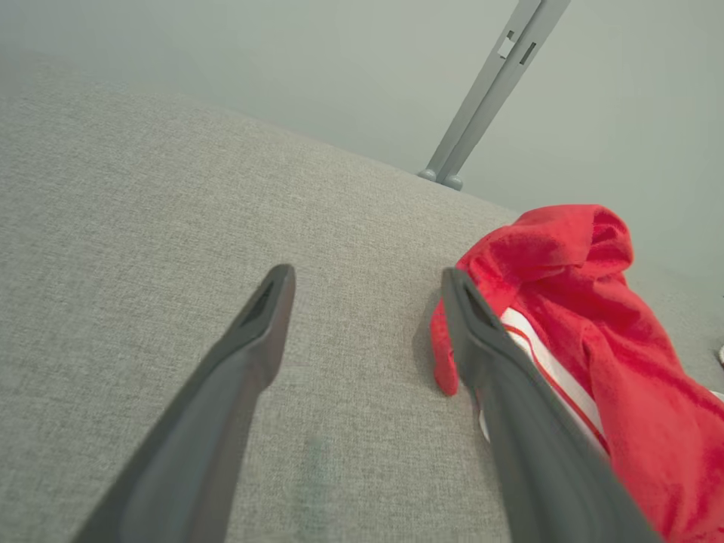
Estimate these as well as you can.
Q: How far from pixel (249, 179) is pixel (338, 270)? [cm]
A: 9.8 centimeters
Q: Pixel (457, 476) is how far from pixel (385, 332)? [cm]
A: 7.9 centimeters
Q: In terms of distance to the camera, which is greater: pixel (338, 270) or pixel (75, 240)?
A: Pixel (338, 270)
Q: How far is pixel (392, 367) from where the picture was taken? [cm]
A: 19.9 centimeters
Q: Estimate the true distance between pixel (392, 367) and pixel (75, 240). [cm]
A: 17.6 centimeters
Q: Is it the case that pixel (625, 49) lies farther from the camera than pixel (249, 179)? Yes or no?
A: Yes
Q: In terms of distance from the camera, by what margin does pixel (385, 332) exceed pixel (457, 476)? [cm]
A: 3.8 centimeters
